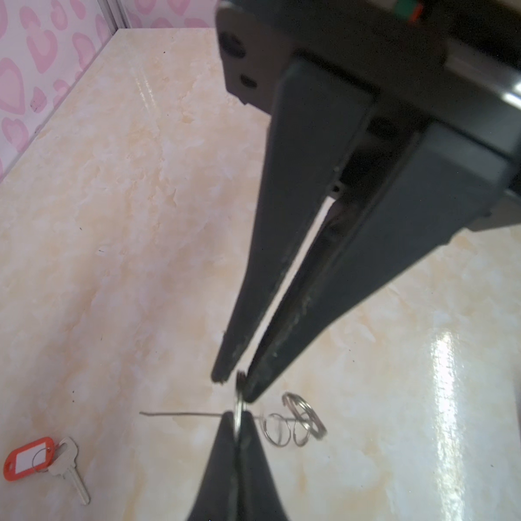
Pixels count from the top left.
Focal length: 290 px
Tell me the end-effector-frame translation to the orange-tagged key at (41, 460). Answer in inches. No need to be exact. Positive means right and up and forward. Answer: (-6, -6, 4)
